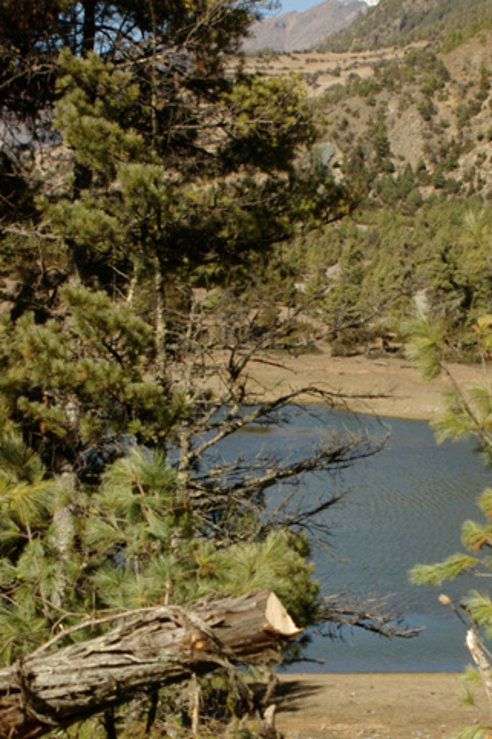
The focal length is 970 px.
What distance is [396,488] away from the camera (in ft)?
68.4

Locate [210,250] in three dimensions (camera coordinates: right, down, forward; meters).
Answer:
(-0.31, -1.06, 9.01)

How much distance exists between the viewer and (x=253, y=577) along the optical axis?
12.4 ft

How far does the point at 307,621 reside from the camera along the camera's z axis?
27.3 feet

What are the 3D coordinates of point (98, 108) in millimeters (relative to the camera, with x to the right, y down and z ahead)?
(-1121, -1984, 7848)

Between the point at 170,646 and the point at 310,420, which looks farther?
the point at 310,420

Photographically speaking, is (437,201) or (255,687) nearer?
(255,687)

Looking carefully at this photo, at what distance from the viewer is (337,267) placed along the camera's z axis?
4131 cm

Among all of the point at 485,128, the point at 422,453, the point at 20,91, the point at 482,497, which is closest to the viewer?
the point at 482,497

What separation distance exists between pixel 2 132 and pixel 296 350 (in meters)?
3.25

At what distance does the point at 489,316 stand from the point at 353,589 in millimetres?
9802

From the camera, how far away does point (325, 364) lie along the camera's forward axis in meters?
35.7

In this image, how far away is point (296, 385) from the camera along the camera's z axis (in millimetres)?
28126

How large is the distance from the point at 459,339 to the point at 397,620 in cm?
581

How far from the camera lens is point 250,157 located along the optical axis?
354 inches

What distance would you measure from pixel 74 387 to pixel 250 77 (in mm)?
3377

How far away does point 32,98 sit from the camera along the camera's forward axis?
861 cm

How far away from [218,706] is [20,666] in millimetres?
3582

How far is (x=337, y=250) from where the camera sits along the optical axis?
40.4 metres

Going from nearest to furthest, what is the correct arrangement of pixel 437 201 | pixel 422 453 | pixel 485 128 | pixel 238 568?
pixel 238 568, pixel 422 453, pixel 437 201, pixel 485 128

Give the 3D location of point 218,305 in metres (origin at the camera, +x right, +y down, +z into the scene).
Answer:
(-0.25, -0.57, 9.11)

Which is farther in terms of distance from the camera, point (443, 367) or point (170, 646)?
point (443, 367)

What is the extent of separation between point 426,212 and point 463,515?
44126 millimetres
